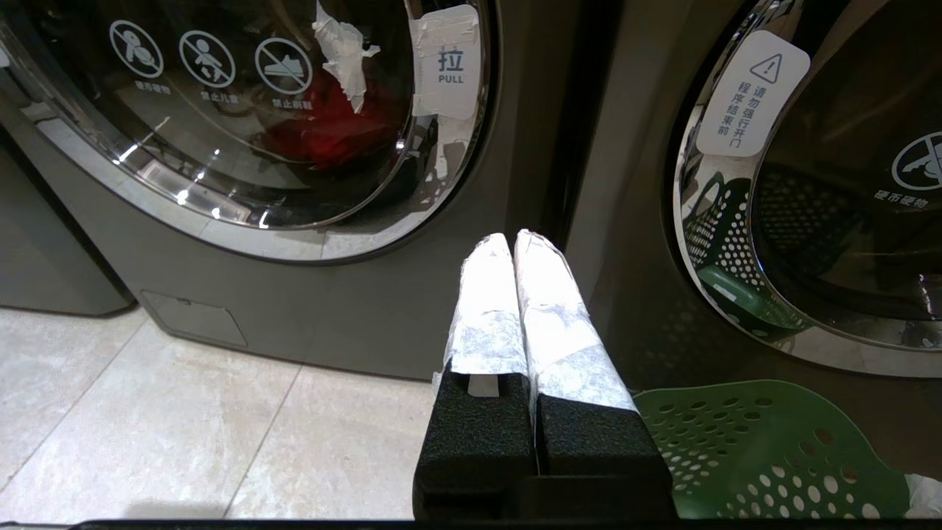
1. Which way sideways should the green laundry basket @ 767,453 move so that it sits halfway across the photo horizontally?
Left
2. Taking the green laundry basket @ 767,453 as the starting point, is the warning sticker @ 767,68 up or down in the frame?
Up
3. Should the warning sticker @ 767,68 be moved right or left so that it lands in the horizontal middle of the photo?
Left
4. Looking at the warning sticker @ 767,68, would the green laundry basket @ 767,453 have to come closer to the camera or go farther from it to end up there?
Closer
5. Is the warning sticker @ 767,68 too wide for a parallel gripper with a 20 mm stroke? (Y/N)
Y
